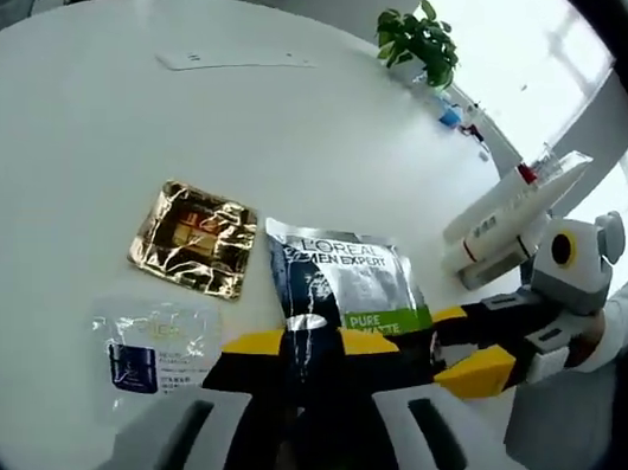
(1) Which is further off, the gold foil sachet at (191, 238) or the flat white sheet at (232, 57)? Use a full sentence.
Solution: Of the gold foil sachet at (191, 238) and the flat white sheet at (232, 57), the more remote from the camera is the flat white sheet.
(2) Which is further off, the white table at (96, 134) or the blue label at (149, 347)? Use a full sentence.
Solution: Of the white table at (96, 134) and the blue label at (149, 347), the more remote from the camera is the white table.
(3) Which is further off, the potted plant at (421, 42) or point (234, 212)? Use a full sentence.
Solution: Of the potted plant at (421, 42) and point (234, 212), the more remote from the camera is the potted plant at (421, 42).
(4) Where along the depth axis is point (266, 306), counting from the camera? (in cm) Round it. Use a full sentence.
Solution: Relative to the camera, point (266, 306) sits at a depth of 13cm.
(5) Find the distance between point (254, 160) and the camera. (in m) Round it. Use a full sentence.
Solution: Point (254, 160) sits 0.18m from the camera.
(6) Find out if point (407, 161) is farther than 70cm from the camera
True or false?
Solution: False
